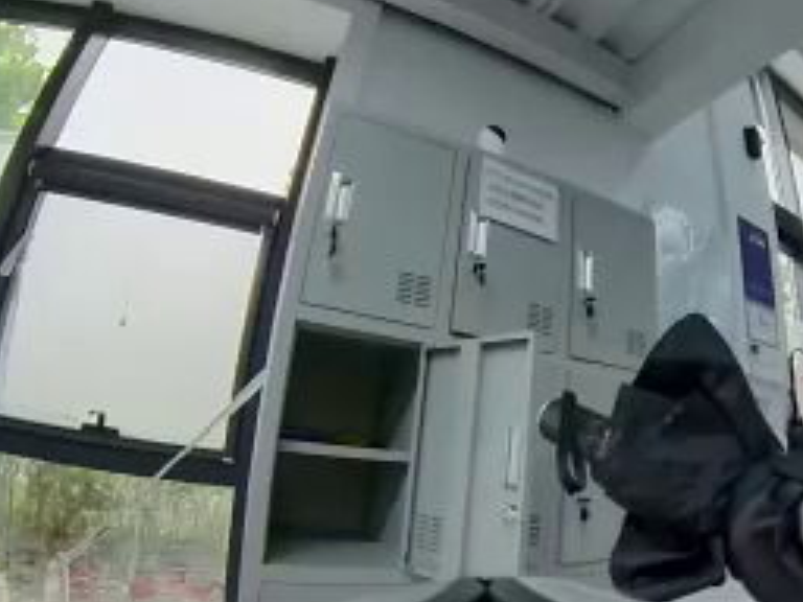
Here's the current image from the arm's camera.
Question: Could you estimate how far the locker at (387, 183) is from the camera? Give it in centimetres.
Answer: 92.1 cm

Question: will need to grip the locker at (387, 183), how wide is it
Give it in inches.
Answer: 9.5 in

